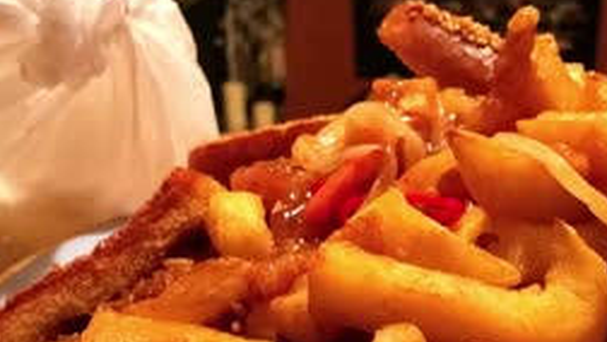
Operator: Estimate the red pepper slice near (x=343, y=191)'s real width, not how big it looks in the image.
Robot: 1.1 cm.
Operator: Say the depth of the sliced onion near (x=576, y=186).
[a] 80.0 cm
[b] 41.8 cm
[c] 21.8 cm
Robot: [b] 41.8 cm
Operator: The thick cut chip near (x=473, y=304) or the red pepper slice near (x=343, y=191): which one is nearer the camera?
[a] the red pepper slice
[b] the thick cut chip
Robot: [b] the thick cut chip
